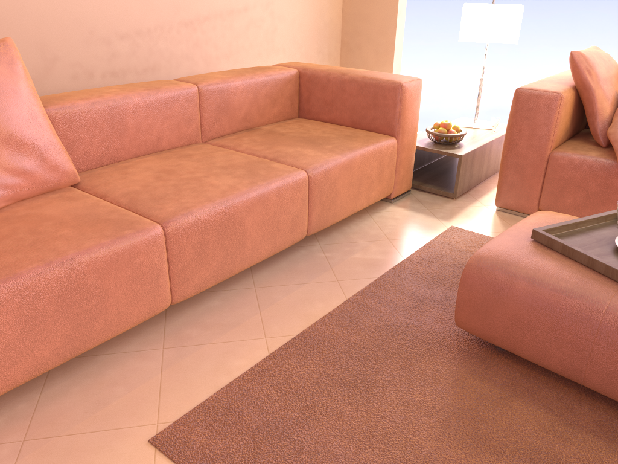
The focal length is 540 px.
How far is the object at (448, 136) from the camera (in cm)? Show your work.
Edges: (425, 131), (465, 134)
Physical size ≈ 23.4 cm
Size in the image = √((465 − 425)² + (134 − 131)²) = 40 px
Depth = focal length × physical size / size in the image = 540 × 23.4 / 40 = 315.9 cm
